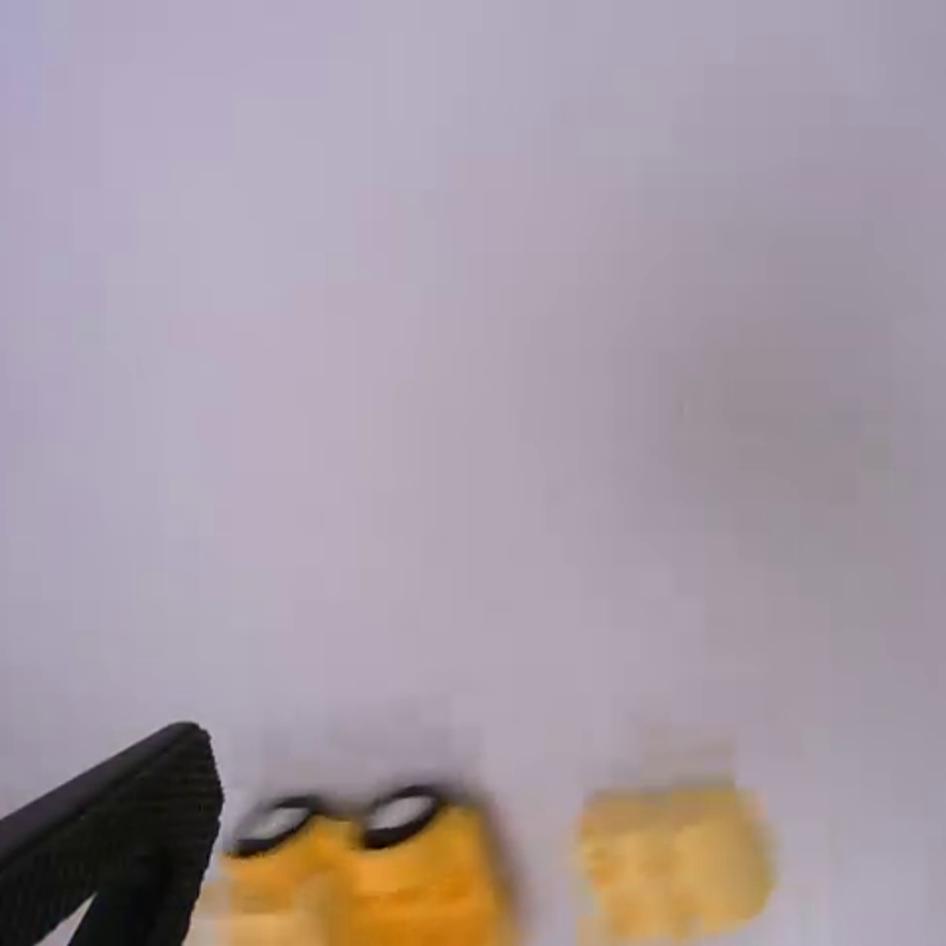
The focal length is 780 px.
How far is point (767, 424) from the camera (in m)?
0.191
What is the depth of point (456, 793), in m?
0.242
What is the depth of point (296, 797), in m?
0.261
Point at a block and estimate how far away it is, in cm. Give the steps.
Position in the image: (676, 864)
Opposite edges: (578, 867), (771, 857)
Apparent size = sqrt((771 - 578)^2 + (867 - 857)^2) = 193 px
Real size ≈ 5.4 cm
Distance from the camera = focal length * real size / apparent size = 780 * 5.4 / 193 = 21.8 cm
